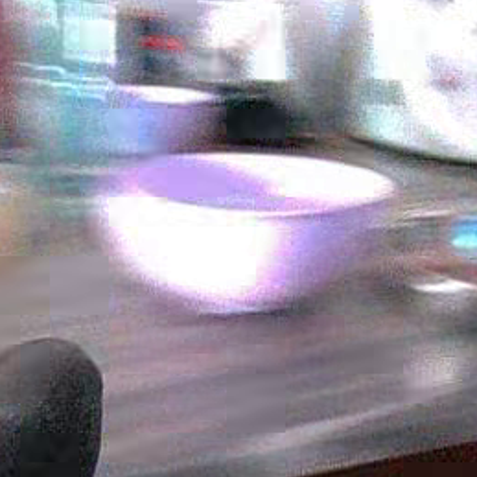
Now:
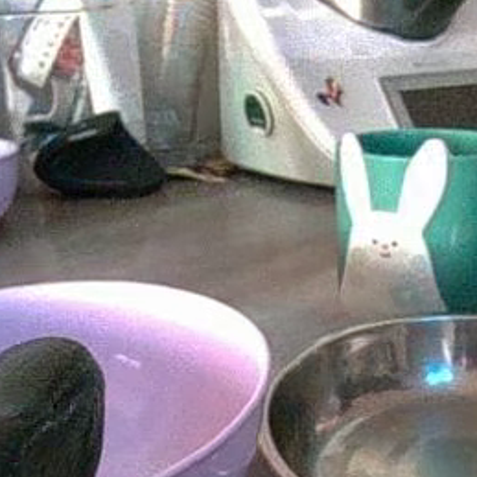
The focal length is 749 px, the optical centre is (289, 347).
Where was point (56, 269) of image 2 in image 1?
hidden
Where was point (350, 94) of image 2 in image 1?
[467, 86]
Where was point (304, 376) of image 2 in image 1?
[387, 233]
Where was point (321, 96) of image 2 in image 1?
[442, 83]
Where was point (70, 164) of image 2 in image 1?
[248, 117]
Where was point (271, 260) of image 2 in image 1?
hidden
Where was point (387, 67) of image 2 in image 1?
out of view
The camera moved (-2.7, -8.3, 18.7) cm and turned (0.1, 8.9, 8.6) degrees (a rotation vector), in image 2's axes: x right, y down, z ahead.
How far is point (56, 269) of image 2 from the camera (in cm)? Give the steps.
Same point in image 1: hidden, so can't triangulate
Estimated depth ≈ 46.5 cm
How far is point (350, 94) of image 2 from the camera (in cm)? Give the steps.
Same point in image 1: (467, 86)
Lens distortion: small
With the camera's turn undone = (467, 86) rotated by (-0.1, -8.9, -8.6) degrees = (308, 78)
Parallax in x = 308 − 350 = -42 px
Pixels from centre = 308 − 289 = 19 px
Depth = (focal length × move right − pixels from centre × move ahead) / parallax = (749 × (-2.7) − 19 × 18.7) / (-42) = (-2022.3 − 355.3) / (-42) = -2377.6 / (-42) = 56.6 cm
